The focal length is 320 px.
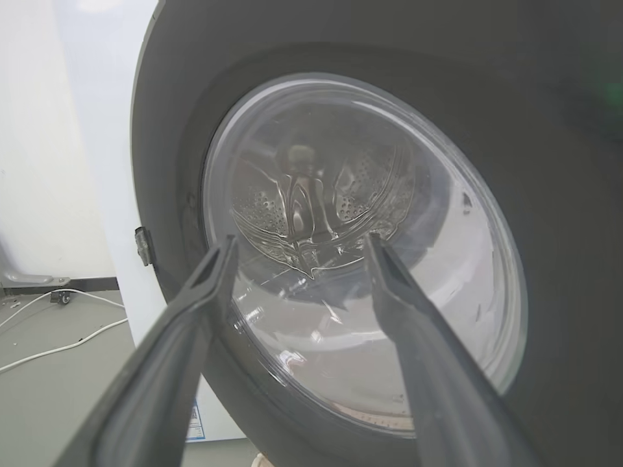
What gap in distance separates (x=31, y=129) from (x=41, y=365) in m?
0.645

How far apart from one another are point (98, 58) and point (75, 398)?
29.55 inches

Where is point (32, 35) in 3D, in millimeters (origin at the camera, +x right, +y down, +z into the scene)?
(-711, -503, 746)

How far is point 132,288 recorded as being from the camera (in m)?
0.445

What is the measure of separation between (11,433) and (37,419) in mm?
50

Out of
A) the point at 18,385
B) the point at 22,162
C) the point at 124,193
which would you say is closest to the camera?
the point at 124,193

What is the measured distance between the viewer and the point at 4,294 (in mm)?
1043

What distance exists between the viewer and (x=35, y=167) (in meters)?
0.892

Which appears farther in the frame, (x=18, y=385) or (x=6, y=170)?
(x=6, y=170)

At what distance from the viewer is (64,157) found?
0.888 m

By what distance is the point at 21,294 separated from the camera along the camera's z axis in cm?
105.6

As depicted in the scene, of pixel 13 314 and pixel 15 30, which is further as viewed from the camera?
pixel 13 314

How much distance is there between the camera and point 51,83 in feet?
2.624

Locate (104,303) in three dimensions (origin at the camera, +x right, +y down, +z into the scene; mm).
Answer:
(-688, 232, 1037)

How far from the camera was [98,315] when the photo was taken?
3.203 ft

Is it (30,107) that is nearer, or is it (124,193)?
(124,193)

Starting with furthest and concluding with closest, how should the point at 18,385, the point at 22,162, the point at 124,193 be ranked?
the point at 22,162, the point at 18,385, the point at 124,193

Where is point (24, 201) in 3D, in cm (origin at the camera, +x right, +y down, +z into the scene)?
(-88.3, -9.8, 93.3)

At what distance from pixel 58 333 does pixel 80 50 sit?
0.905m

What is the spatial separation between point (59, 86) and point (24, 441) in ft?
2.771

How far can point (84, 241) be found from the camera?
1.005 m

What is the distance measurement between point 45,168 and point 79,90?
0.764 metres

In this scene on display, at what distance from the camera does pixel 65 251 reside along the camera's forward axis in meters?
1.015
